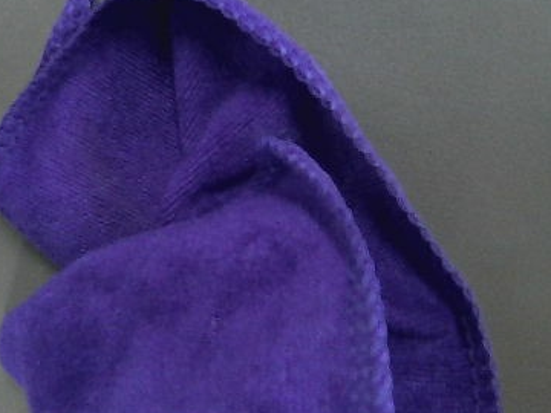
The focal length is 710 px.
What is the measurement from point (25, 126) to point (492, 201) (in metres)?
0.118

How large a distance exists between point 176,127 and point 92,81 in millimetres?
23

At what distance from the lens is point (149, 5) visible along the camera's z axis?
162 millimetres

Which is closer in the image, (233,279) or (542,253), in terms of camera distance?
(233,279)

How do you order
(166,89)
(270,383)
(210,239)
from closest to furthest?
1. (270,383)
2. (210,239)
3. (166,89)

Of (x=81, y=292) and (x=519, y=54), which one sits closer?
(x=81, y=292)

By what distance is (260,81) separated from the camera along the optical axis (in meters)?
0.162

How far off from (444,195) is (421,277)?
0.102 feet

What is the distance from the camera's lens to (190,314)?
0.143 m

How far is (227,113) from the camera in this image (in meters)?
0.168

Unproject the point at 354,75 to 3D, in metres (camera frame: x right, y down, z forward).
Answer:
(0.020, -0.033, 0.182)

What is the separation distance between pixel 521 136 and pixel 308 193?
0.071m

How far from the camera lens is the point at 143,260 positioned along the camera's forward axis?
152 mm

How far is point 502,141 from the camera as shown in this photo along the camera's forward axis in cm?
18.4

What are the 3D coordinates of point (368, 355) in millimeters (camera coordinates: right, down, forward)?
(16, 26, 124)

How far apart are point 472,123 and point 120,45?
9.0cm

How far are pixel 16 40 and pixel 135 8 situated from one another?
0.040 metres

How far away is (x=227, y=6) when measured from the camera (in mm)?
153

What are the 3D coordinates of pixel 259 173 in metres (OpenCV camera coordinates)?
(-0.004, -0.007, 0.158)

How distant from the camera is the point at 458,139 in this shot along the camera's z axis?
0.184 m

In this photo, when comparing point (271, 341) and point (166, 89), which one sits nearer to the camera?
point (271, 341)

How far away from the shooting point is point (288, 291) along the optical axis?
0.135 meters

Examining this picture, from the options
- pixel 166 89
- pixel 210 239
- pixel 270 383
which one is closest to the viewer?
pixel 270 383
